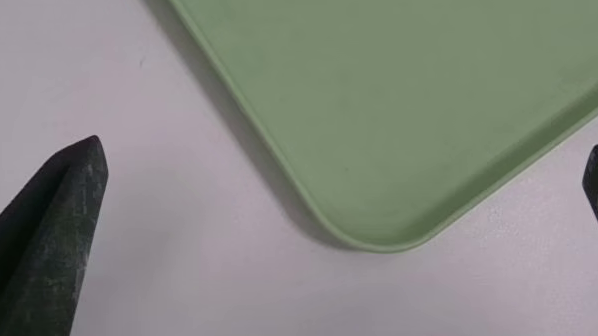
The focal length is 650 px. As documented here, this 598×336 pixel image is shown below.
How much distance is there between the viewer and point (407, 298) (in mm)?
263

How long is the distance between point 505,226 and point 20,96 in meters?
0.202

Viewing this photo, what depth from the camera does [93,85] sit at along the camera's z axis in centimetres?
24.9

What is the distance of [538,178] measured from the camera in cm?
27.7

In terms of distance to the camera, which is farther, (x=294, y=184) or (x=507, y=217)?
(x=507, y=217)

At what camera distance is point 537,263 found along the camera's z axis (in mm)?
273

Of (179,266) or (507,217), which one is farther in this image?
(507,217)

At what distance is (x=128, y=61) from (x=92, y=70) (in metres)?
0.014

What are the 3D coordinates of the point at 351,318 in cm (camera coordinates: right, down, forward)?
(2.1, 6.1, 25.8)

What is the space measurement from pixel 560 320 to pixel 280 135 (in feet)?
0.469

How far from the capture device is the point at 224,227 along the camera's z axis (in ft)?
0.830

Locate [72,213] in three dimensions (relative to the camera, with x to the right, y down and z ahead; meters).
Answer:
(-0.037, 0.008, 0.106)

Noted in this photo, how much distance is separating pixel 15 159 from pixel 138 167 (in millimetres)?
45

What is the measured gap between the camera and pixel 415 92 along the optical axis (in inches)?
10.56

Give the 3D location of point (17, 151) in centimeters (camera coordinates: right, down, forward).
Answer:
(-10.6, -0.6, 24.2)

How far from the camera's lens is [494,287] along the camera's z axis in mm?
269

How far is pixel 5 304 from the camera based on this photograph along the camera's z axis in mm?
80

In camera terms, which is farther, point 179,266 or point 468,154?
point 468,154

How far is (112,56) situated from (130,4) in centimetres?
2.2

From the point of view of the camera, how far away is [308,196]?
0.251 metres

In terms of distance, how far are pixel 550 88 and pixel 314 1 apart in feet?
0.356
